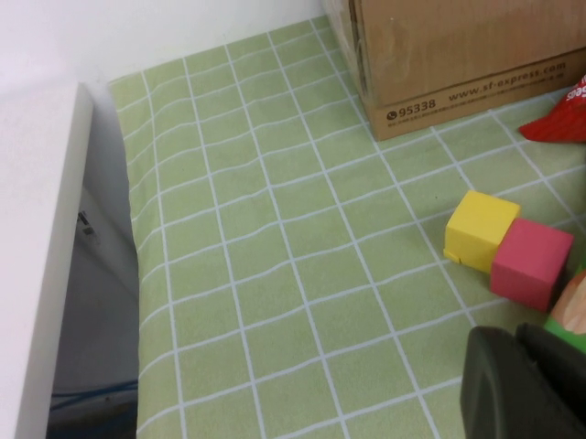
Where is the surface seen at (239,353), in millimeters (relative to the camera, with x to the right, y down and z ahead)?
(-34, 85, 370)

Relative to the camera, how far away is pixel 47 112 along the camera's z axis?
0.575 metres

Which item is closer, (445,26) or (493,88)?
(445,26)

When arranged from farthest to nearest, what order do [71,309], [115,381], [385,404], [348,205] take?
1. [115,381]
2. [71,309]
3. [348,205]
4. [385,404]

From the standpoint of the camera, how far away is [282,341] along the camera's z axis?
1.210 feet

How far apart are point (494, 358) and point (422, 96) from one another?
0.370 m

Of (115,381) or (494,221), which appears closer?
(494,221)

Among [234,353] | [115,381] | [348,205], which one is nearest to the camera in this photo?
[234,353]

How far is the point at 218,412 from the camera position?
0.348 m

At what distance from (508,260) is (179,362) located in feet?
0.730

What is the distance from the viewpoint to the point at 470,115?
0.463 m

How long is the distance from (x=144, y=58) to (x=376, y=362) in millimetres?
426

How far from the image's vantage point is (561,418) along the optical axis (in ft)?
0.253

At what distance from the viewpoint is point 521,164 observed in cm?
42.2

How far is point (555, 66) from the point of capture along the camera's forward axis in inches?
17.24

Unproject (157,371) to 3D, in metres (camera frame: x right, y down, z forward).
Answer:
(-0.089, 0.098, 0.376)

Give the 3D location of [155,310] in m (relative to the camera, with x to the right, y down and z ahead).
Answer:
(-0.099, 0.062, 0.409)

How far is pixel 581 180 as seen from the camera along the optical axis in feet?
1.316

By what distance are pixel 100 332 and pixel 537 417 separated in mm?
900

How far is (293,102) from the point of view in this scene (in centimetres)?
52.3

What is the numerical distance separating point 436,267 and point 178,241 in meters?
0.201

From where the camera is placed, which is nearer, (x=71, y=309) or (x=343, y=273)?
(x=343, y=273)

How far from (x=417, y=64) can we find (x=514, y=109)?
0.341ft
